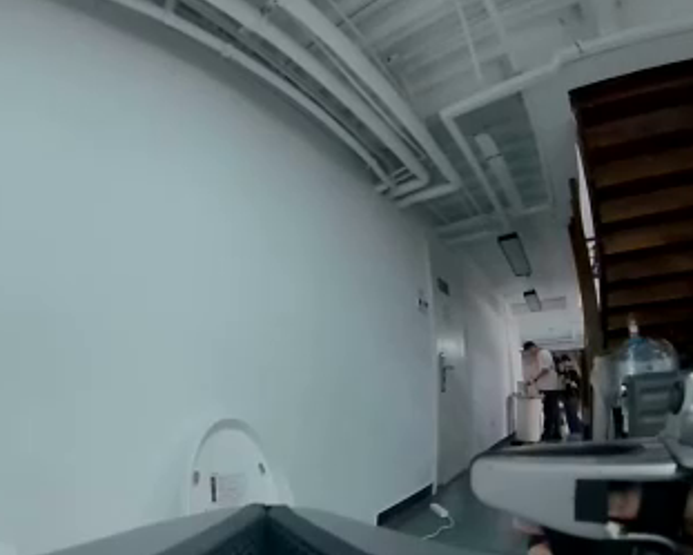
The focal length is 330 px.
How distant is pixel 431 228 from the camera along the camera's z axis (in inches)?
126.51

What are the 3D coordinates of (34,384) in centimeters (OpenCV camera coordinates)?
(-74.7, 23.4, 56.2)

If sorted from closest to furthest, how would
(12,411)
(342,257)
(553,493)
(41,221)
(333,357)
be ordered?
(553,493), (12,411), (41,221), (333,357), (342,257)

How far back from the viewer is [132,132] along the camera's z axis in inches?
38.12

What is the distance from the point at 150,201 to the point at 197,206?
7.15 inches

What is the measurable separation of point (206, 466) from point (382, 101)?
1818 millimetres

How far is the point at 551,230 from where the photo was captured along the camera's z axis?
11.079 feet

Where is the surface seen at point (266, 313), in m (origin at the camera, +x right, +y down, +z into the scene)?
(-0.309, 0.135, 1.286)

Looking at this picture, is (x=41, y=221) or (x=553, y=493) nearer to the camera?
(x=553, y=493)

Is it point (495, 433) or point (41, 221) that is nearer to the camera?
point (41, 221)

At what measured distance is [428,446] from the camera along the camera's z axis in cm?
235.8

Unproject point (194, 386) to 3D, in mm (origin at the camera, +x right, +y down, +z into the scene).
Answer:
(-472, 340, 946)

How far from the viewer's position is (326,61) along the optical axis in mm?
1596

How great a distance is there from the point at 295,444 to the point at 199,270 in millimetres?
799

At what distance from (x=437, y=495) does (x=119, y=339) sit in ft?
8.171

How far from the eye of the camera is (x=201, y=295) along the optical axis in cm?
105.4

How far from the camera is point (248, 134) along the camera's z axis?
1.444 metres

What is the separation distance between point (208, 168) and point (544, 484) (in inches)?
52.69

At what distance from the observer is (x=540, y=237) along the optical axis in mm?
3506

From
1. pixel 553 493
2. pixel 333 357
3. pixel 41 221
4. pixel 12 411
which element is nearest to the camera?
pixel 553 493

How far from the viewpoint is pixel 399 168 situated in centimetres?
236.6

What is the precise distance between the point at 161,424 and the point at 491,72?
234.0cm

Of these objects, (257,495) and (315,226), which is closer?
(257,495)
